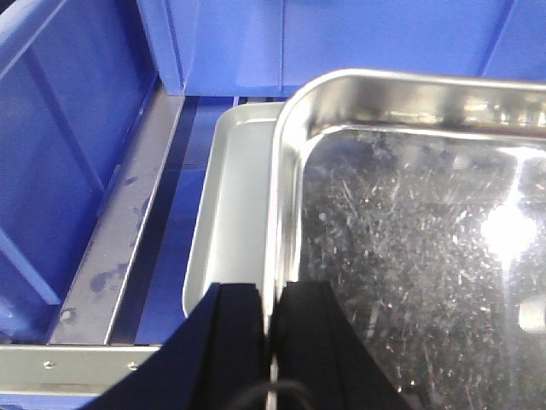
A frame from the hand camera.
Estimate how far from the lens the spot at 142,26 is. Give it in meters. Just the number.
0.389

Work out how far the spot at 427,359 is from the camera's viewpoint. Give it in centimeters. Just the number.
18.6

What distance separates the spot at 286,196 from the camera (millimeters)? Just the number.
212

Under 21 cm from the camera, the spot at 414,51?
no

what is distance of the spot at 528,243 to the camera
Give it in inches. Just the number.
8.6

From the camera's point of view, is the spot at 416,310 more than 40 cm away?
no

